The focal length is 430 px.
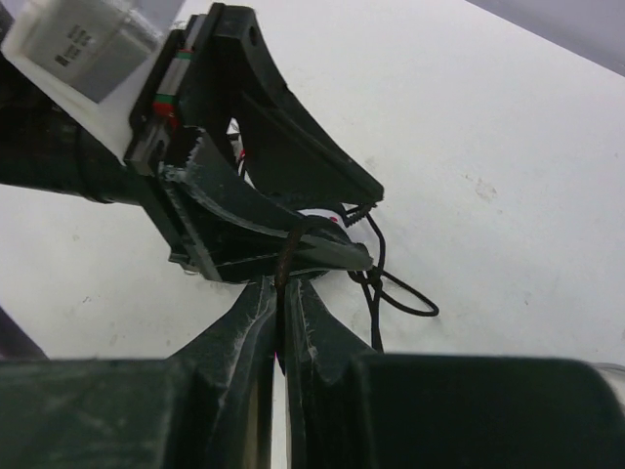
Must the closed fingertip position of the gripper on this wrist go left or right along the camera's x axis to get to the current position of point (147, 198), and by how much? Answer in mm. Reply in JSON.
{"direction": "left", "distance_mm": 54}

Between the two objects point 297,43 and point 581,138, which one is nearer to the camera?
point 581,138

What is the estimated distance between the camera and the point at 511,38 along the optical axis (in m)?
0.52

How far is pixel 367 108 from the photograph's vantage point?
506 mm

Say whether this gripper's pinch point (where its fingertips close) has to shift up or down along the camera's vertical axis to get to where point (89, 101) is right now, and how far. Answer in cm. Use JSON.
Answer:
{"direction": "up", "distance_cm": 6.0}

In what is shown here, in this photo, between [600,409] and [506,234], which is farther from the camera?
[506,234]

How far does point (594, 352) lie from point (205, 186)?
37.4cm

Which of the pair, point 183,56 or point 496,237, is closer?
point 183,56

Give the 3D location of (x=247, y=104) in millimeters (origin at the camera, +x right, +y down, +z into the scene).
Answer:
(-29, -58, 188)

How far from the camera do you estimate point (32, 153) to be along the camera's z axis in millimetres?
178

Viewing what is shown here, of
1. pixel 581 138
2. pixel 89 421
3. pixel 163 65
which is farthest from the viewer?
pixel 581 138

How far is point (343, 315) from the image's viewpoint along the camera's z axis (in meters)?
0.41

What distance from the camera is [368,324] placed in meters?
0.41

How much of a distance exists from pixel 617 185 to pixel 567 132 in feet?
0.24

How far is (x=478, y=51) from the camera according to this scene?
20.36 inches

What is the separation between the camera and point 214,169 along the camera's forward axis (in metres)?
0.15

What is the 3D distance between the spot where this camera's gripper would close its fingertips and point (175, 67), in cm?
8.9

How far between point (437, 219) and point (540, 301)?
0.12 meters

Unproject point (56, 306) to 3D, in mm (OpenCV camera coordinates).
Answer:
(-289, 81, 460)

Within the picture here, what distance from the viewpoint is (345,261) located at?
21.8 centimetres

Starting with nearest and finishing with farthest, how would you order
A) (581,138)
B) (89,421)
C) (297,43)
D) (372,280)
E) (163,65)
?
(89,421) < (163,65) < (372,280) < (581,138) < (297,43)

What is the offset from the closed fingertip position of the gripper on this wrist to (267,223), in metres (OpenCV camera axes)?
(-0.008, -0.023, 0.029)

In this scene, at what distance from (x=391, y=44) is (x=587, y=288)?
1.173 ft

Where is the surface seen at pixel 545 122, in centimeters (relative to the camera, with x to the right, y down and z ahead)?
(24.9, -12.0, 46.6)

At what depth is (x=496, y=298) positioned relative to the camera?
0.40m

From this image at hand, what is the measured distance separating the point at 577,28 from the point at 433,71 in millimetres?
159

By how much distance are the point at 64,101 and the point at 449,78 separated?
47.1 cm
